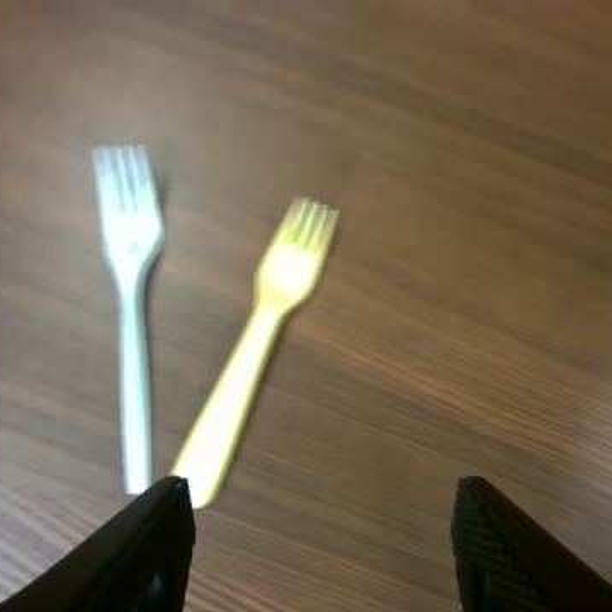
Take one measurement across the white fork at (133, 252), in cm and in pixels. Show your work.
True size ≈ 14.6 cm
Opposite edges: (123, 146), (151, 432)
Apparent size = √((151 − 123)² + (432 − 146)²) = 287 px
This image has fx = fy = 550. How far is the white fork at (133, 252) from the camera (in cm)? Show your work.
Depth = focal length × true size / apparent size = 550 × 14.6 / 287 = 28.0 cm
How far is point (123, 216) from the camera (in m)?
0.276
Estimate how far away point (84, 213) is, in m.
0.280
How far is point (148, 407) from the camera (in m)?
0.272
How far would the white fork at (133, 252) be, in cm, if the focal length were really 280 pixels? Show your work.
Depth = focal length × true size / apparent size = 280 × 14.6 / 287 = 14.2 cm
